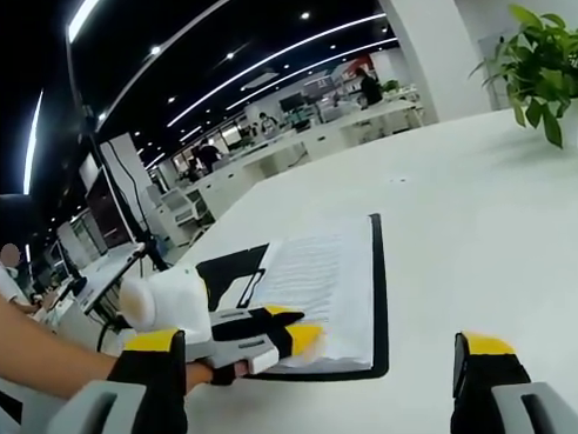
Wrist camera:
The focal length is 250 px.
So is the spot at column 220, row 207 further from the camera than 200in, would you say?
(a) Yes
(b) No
(b)

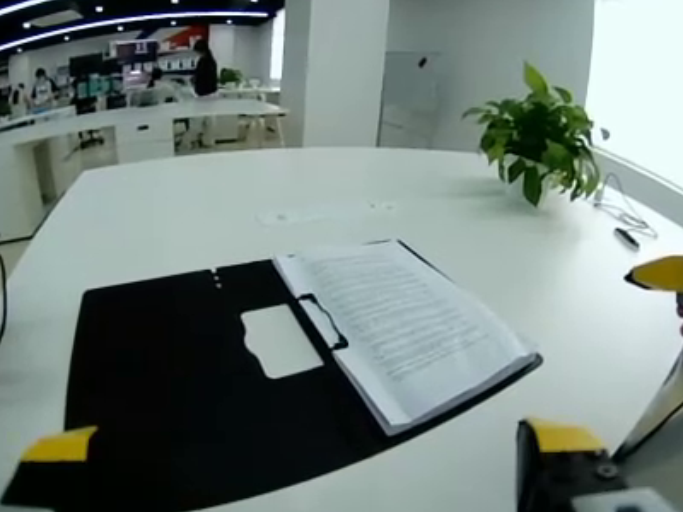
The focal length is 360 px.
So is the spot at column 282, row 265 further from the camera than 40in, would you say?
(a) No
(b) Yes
(a)

